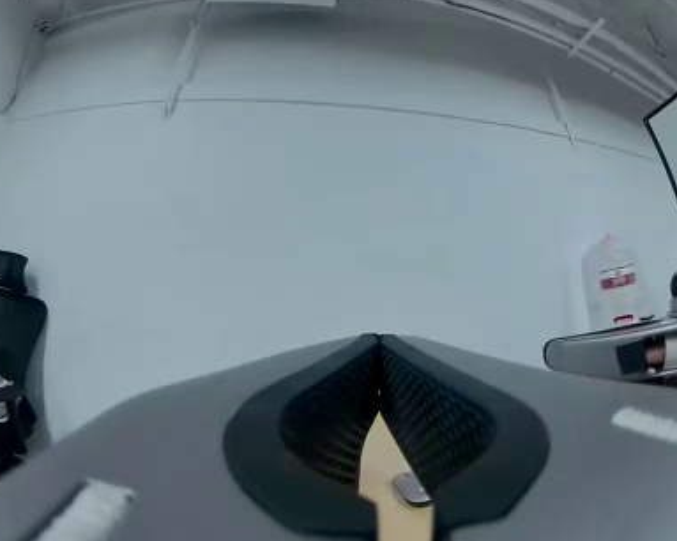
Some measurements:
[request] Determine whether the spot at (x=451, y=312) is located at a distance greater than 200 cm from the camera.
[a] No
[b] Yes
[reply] a
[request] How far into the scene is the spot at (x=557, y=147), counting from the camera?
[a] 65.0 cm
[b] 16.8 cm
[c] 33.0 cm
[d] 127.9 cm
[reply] d
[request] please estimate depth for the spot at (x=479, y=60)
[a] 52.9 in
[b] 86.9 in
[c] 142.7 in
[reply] a
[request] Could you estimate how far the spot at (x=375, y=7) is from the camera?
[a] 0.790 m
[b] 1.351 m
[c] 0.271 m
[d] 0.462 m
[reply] b
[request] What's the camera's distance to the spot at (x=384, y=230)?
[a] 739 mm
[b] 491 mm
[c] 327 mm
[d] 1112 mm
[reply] d
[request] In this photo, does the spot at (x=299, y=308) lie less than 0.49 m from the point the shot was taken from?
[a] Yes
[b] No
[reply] b
